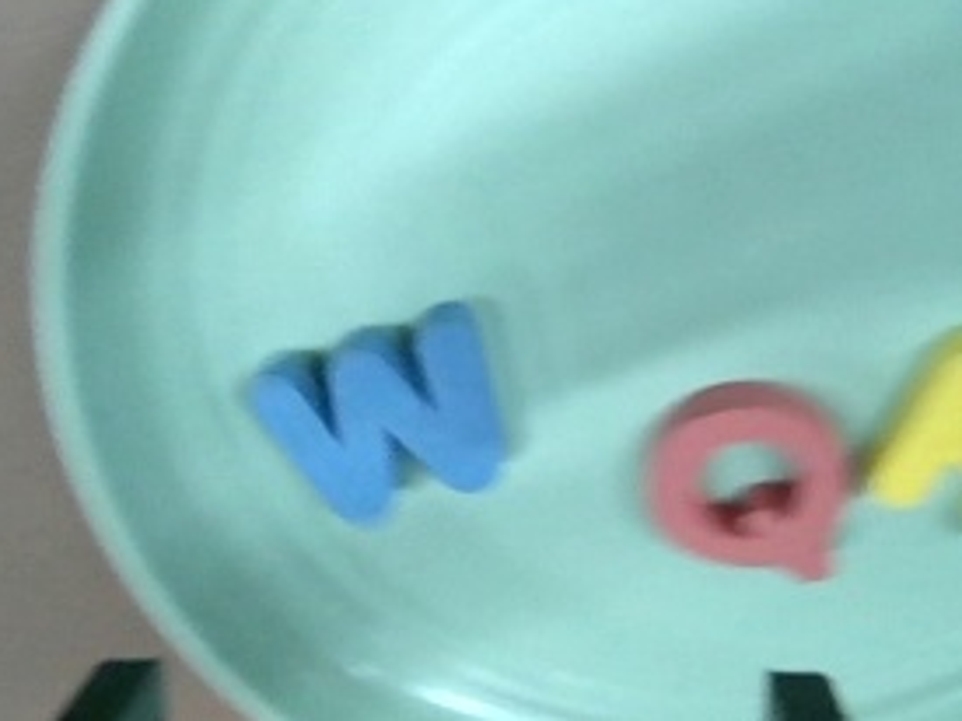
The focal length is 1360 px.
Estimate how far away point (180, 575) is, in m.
0.22
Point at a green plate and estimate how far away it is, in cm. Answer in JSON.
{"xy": [785, 12], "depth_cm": 19.3}
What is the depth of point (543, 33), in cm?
19.7
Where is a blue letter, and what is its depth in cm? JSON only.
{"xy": [386, 404], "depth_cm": 21.6}
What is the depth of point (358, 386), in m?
0.21
